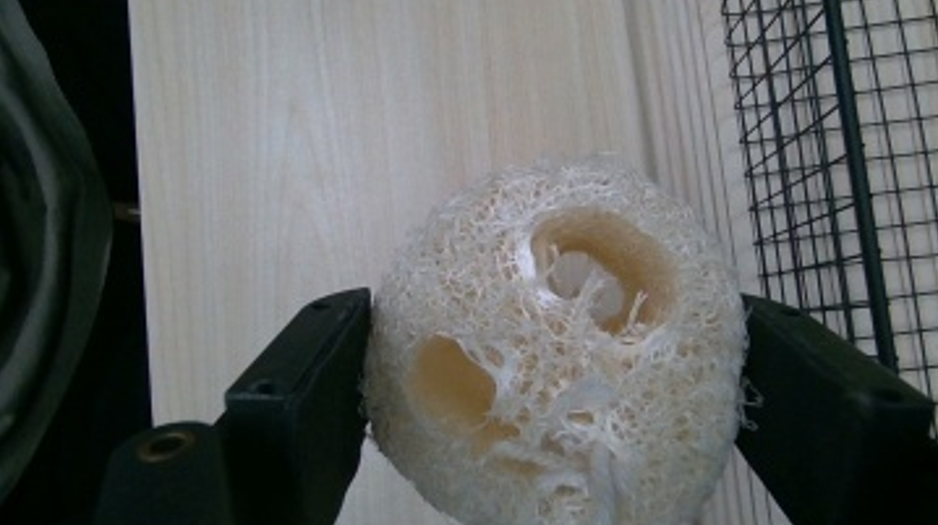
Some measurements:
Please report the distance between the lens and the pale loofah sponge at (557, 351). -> About 79 millimeters from the camera.
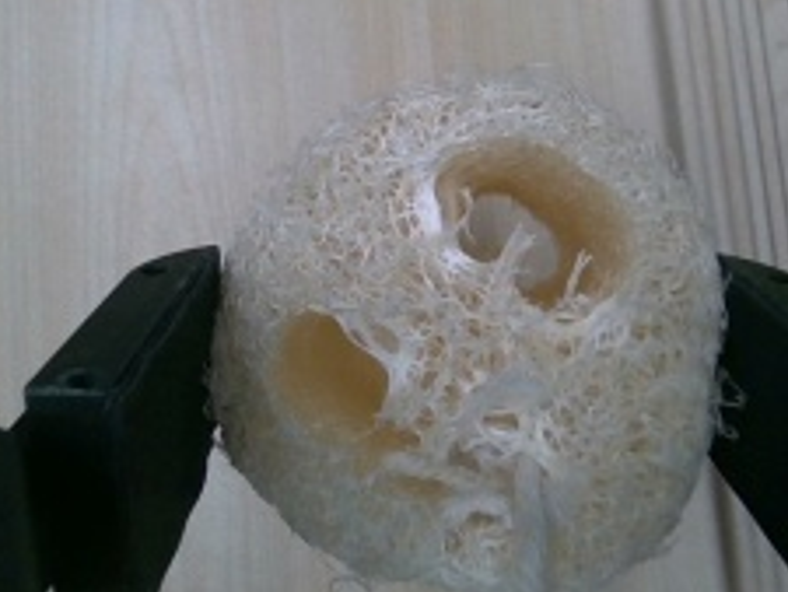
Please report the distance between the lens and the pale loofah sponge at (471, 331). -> About 79 millimeters from the camera.
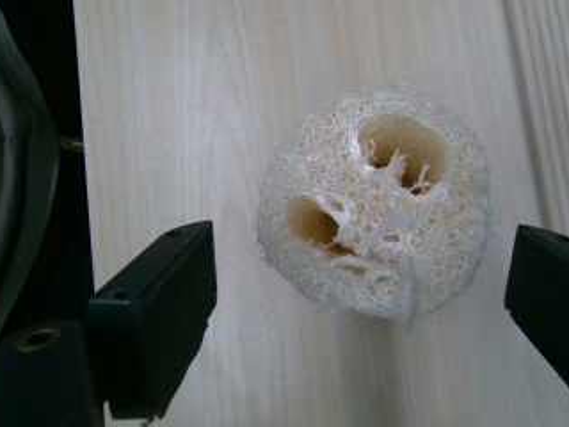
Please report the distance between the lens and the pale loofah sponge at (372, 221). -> About 97 millimeters from the camera.
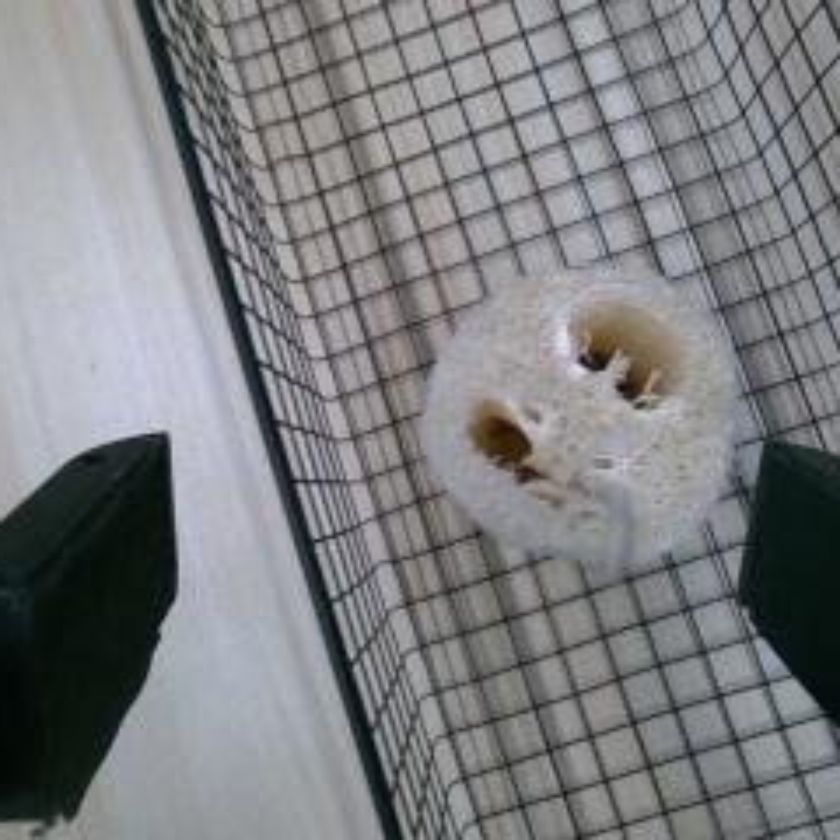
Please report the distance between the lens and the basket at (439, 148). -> About 240 millimeters from the camera.
